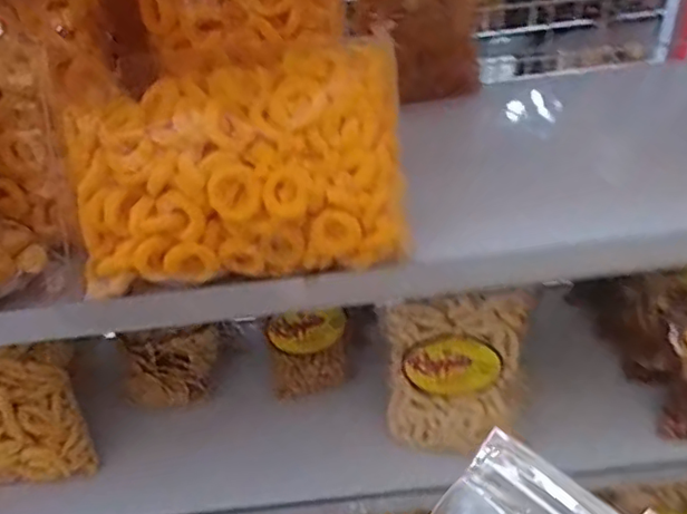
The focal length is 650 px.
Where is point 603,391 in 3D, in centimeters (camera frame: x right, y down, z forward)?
(29.4, 15.3, 72.8)

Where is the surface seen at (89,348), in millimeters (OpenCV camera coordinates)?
(-316, 115, 812)

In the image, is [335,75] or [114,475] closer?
[335,75]

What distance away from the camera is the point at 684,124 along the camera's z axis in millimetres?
763

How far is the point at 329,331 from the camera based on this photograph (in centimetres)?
74.1

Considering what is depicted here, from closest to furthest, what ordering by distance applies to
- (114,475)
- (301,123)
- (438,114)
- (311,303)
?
(301,123)
(311,303)
(114,475)
(438,114)

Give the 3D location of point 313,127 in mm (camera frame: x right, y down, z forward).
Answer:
(-18, -80, 409)

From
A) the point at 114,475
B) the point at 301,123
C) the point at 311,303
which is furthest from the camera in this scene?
the point at 114,475

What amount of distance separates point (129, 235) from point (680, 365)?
0.557 m

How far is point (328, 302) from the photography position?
1.565 ft

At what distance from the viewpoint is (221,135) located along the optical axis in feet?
1.361

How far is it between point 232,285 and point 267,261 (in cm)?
3.1

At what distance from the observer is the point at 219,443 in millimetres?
738

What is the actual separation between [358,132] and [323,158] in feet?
0.090

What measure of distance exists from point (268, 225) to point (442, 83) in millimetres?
299

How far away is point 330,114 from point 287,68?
46 mm

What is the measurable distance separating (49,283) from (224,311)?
12.9cm

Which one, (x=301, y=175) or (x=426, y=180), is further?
(x=426, y=180)

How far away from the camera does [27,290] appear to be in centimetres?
46.6

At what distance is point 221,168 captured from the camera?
41.2cm

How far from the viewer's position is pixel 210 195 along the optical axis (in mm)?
409

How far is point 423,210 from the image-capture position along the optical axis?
95.6 centimetres
